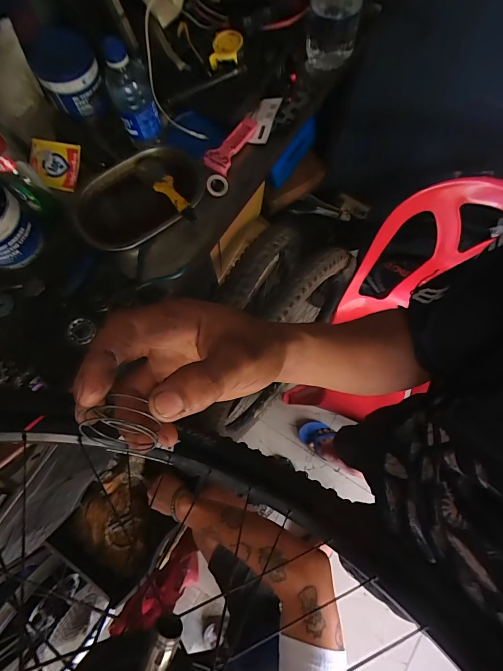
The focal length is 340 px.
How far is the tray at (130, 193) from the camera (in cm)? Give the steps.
Edge pixels: (81, 234), (198, 163)
Physical size ≈ 23.6 cm
Apparent size = √((198 - 81)² + (234 - 163)²) = 137 px
Distance from the camera = focal length × physical size / apparent size = 340 × 23.6 / 137 = 58.6 cm
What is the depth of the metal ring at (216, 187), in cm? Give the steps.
Edge pixels: (217, 174), (217, 198)
Physical size ≈ 4.2 cm
Apparent size = 198 - 174 = 24 px
Distance from the camera = focal length × physical size / apparent size = 340 × 4.2 / 24 = 59.5 cm
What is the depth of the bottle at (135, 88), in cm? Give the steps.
Edge pixels: (110, 35), (147, 142)
Physical size ≈ 18.1 cm
Apparent size = √((147 - 110)² + (142 - 35)²) = 113 px
Distance from the camera = focal length × physical size / apparent size = 340 × 18.1 / 113 = 54.5 cm
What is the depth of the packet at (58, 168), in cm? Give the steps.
Edge pixels: (55, 141), (55, 189)
Physical size ≈ 8.5 cm
Apparent size = 189 - 141 = 48 px
Distance from the camera = focal length × physical size / apparent size = 340 × 8.5 / 48 = 60.2 cm
